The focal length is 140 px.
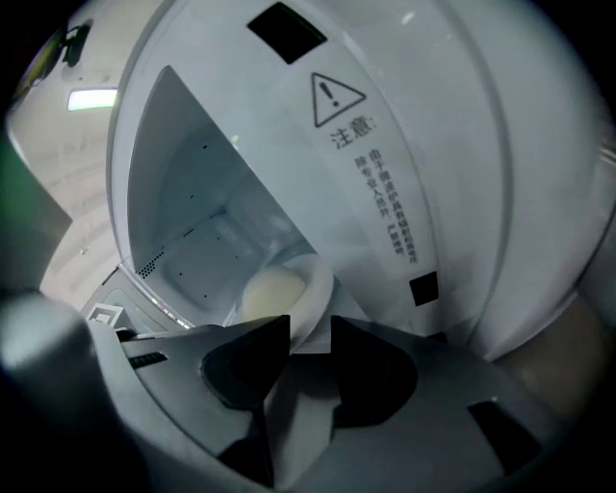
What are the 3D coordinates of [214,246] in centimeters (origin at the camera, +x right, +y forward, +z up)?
(-22.1, 30.1, -0.3)

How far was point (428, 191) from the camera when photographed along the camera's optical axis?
3.2cm

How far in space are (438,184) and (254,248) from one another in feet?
1.332

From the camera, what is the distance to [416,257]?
0.045 metres

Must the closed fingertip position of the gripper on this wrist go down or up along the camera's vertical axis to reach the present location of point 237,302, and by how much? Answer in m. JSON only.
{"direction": "down", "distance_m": 0.068}

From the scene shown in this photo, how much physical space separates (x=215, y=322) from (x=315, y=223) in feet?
0.969

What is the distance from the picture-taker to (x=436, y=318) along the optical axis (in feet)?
0.212

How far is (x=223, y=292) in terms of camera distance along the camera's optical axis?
10.79 inches

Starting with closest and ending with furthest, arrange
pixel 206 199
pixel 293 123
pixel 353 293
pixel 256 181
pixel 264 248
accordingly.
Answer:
1. pixel 293 123
2. pixel 353 293
3. pixel 206 199
4. pixel 256 181
5. pixel 264 248

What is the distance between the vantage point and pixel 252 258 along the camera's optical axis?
14.79 inches

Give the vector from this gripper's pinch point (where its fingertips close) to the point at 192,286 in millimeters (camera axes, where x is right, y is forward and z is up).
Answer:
(-213, 118, -26)

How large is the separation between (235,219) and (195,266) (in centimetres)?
16.3

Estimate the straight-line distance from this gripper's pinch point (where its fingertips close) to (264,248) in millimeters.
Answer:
324

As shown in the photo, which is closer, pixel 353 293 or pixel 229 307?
pixel 353 293

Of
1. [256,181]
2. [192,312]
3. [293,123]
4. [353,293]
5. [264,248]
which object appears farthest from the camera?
[264,248]

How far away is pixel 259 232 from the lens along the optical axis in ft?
1.269

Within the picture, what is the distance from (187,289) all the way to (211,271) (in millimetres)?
68

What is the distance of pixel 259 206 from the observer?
343 mm

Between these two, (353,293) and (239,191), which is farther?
(239,191)

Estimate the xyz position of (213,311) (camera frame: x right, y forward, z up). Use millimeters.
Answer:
(-185, 234, -128)

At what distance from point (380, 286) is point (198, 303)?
299 millimetres

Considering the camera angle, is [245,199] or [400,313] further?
[245,199]

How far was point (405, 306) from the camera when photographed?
0.062 metres

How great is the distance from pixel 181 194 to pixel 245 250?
0.222 m

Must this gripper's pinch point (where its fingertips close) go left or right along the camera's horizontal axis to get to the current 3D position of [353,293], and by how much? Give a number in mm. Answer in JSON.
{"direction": "right", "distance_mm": 27}

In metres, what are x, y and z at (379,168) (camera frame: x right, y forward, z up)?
(0.018, 0.033, 0.019)

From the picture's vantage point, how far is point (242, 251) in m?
0.362
